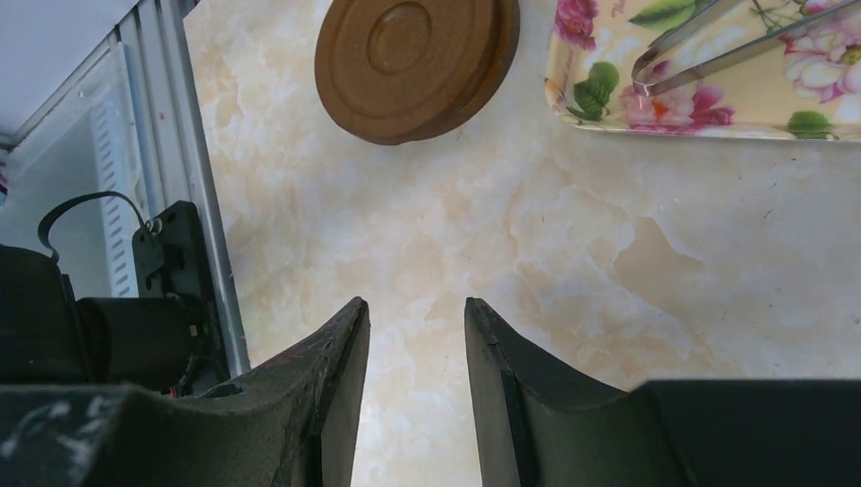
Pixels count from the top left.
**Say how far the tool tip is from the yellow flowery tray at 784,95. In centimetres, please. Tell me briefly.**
16.0 cm from the fingertips.

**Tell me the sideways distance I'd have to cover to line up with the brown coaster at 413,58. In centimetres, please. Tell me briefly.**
For the brown coaster at 413,58: 0.5 cm left.

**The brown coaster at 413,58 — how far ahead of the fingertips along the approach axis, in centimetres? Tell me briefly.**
About 14.0 cm.

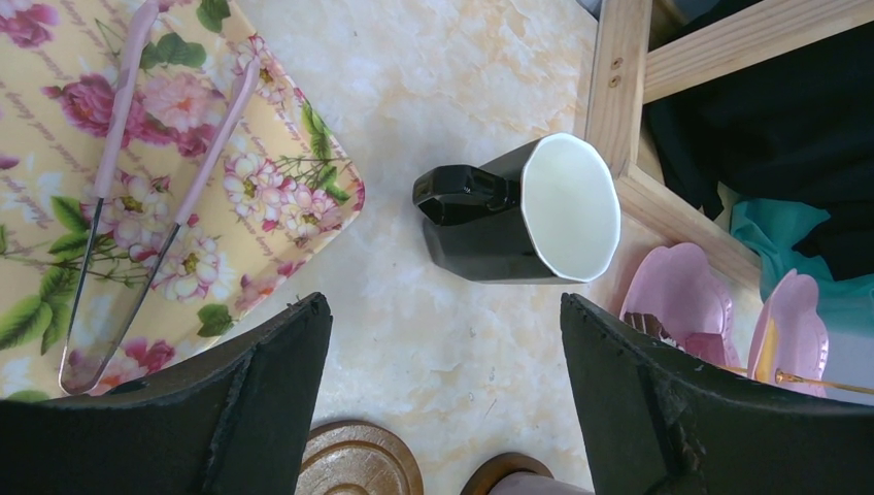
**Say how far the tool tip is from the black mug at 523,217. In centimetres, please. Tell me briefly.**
9.0 cm from the fingertips.

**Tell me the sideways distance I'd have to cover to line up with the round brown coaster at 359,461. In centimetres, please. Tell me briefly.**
For the round brown coaster at 359,461: 5.1 cm left.

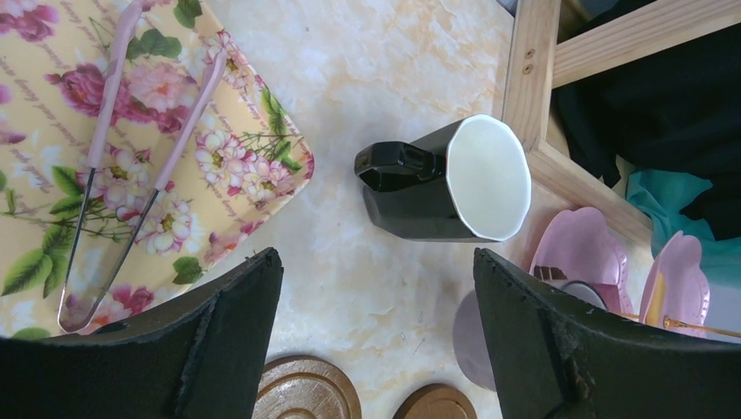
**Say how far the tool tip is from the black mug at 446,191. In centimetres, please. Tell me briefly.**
9.1 cm from the fingertips.

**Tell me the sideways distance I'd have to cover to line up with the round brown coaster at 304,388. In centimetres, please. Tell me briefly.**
For the round brown coaster at 304,388: 5.1 cm left.

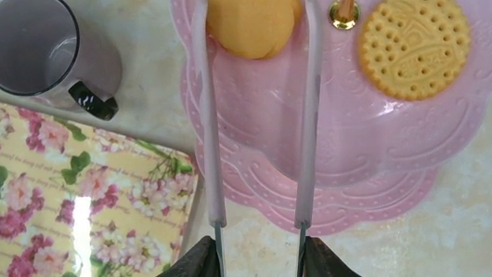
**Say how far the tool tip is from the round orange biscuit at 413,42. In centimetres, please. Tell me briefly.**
10.7 cm from the fingertips.

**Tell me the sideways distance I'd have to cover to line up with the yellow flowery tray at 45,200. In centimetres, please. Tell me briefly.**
For the yellow flowery tray at 45,200: 22.7 cm left.

